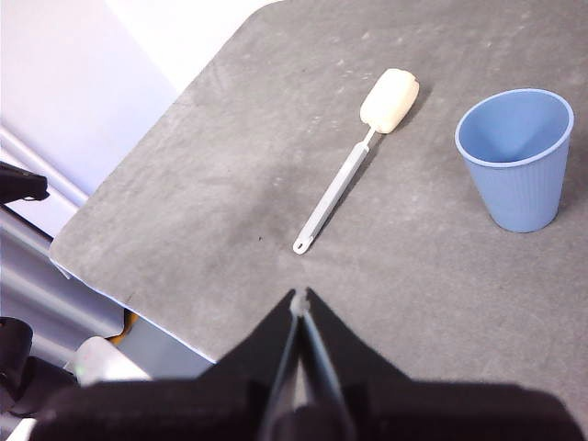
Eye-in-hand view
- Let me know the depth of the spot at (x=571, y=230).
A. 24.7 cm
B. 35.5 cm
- B
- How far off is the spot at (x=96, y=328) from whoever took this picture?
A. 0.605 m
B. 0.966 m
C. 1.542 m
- C
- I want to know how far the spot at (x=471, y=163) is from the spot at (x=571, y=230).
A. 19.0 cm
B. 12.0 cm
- B
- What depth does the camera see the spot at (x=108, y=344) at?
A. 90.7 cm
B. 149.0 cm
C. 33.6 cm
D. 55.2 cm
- D
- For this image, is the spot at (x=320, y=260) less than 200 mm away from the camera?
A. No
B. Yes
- A
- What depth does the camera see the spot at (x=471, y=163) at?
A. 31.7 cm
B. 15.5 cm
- A
